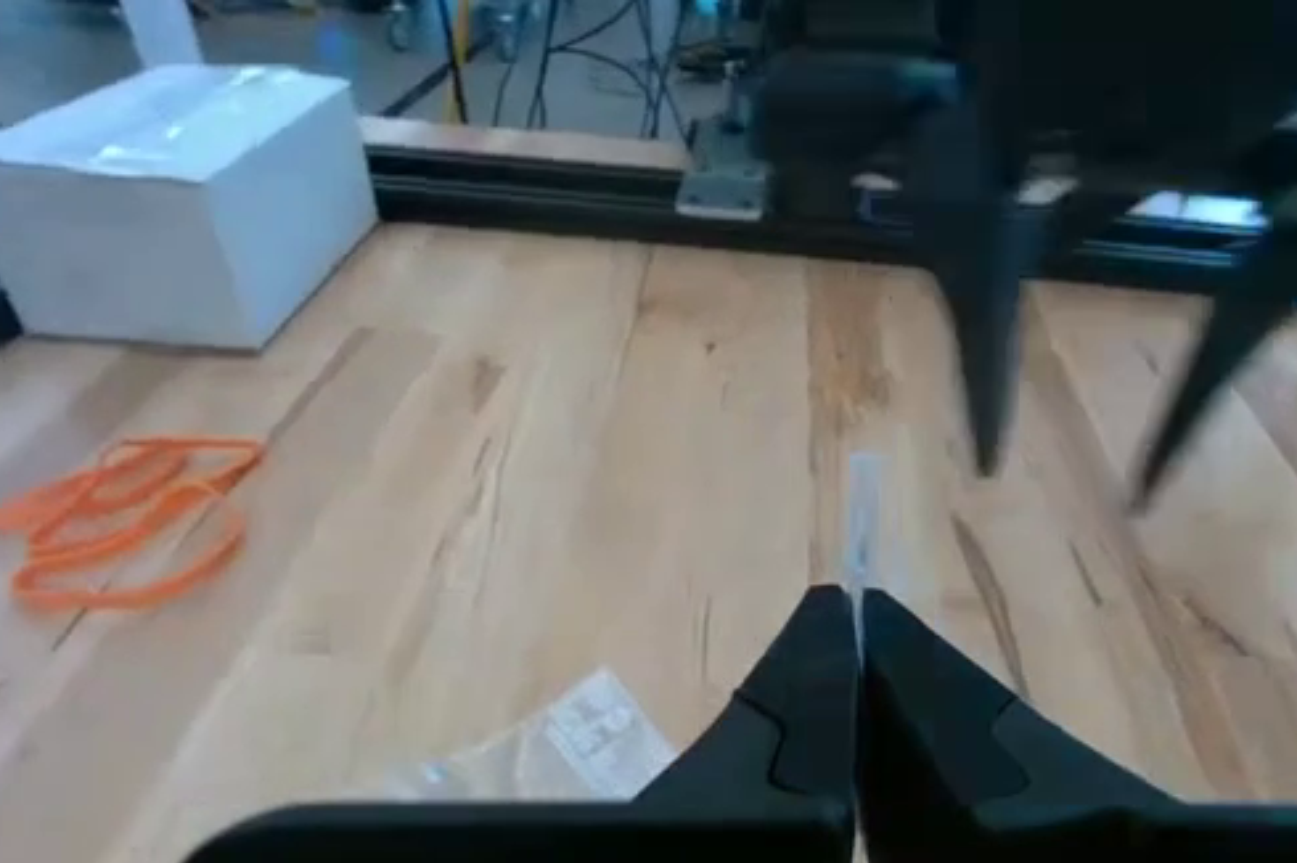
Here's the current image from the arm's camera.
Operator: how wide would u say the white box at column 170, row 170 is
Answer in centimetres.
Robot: 17.4 centimetres.
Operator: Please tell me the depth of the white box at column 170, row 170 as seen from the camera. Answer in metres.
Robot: 0.340 metres.
